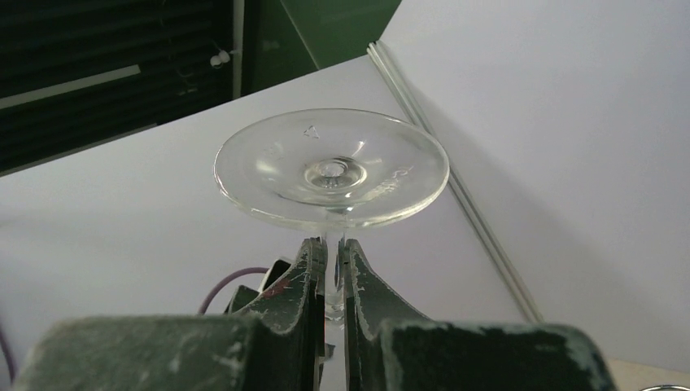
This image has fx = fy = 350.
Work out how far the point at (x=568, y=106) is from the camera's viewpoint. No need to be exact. 61 centimetres
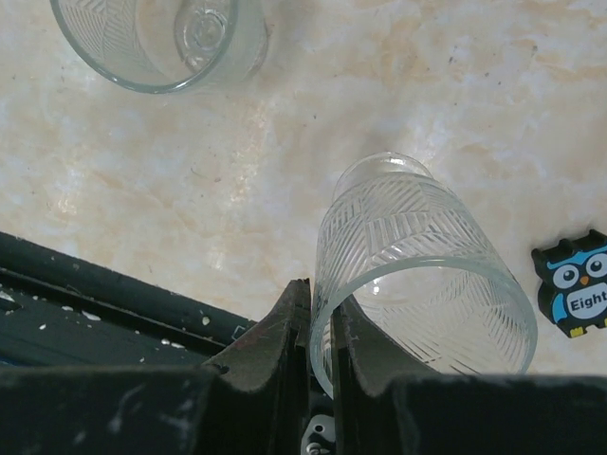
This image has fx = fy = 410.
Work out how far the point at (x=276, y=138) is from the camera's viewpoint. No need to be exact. 27 centimetres
